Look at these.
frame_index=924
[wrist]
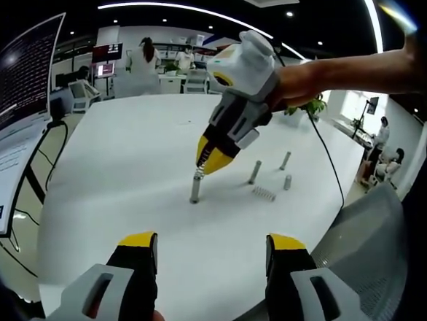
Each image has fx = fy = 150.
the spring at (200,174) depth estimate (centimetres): 24.3
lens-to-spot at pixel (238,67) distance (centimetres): 14.3
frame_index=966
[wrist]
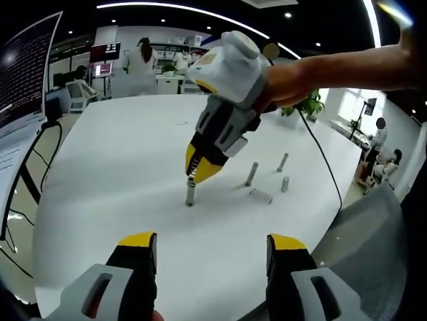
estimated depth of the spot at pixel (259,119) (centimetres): 18.7
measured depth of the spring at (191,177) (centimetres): 23.8
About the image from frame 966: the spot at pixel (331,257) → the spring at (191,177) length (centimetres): 32.0
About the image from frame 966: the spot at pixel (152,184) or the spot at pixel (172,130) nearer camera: spot at pixel (152,184)
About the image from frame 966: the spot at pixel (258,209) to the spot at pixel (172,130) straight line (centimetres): 39.1
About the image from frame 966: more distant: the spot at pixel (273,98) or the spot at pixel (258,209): spot at pixel (258,209)
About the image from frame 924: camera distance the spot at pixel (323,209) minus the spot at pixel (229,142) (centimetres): 9.5
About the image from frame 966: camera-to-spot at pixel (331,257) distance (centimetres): 19.5
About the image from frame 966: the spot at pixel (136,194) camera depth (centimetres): 26.5
